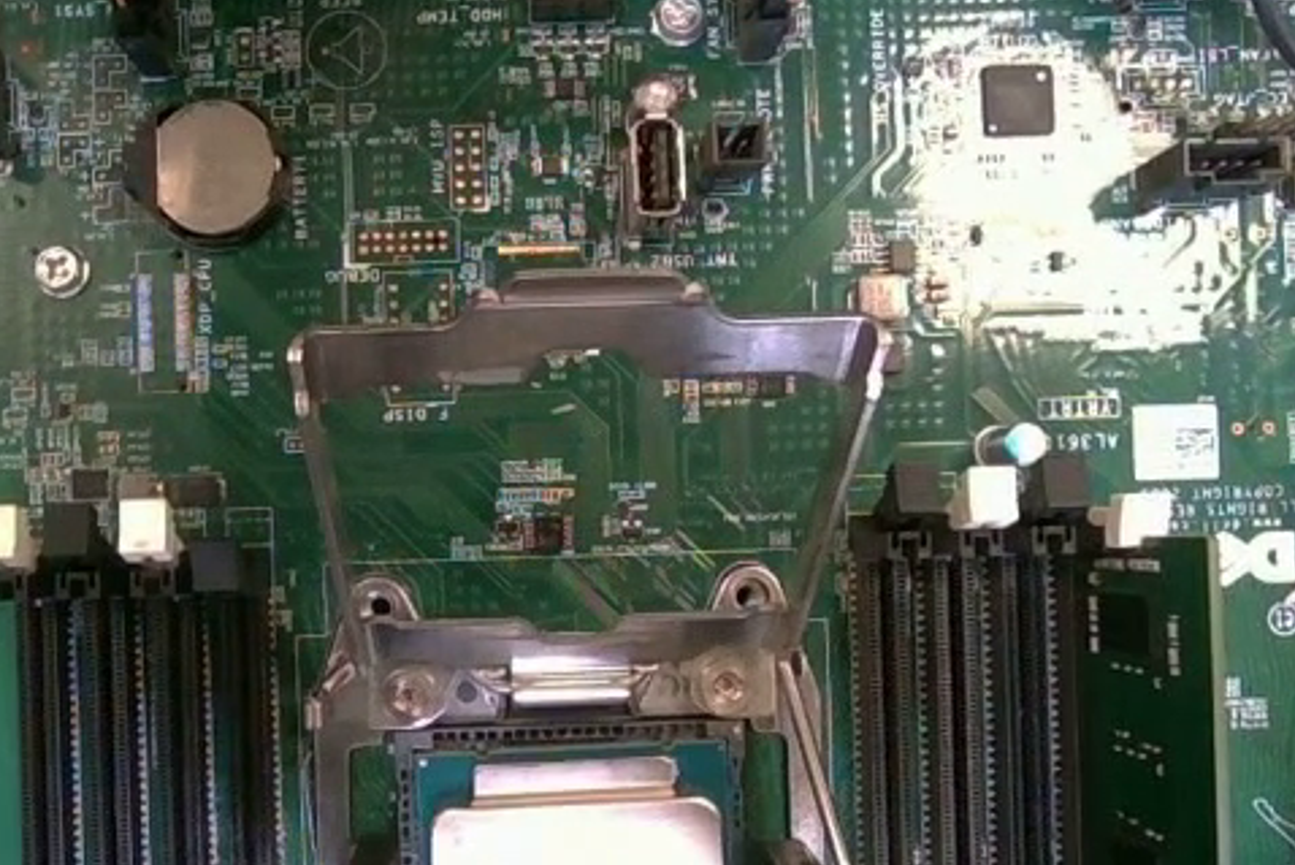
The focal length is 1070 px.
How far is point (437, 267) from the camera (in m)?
0.163
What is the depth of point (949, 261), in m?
0.163
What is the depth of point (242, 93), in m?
0.163
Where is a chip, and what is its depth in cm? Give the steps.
Pixel: (1014, 88)
Edge pixels: (982, 101), (1052, 101)
Apparent size = 1052 - 982 = 70 px
True size: about 1.1 cm
Depth = focal length * true size / apparent size = 1070 * 1.1 / 70 = 16.8 cm
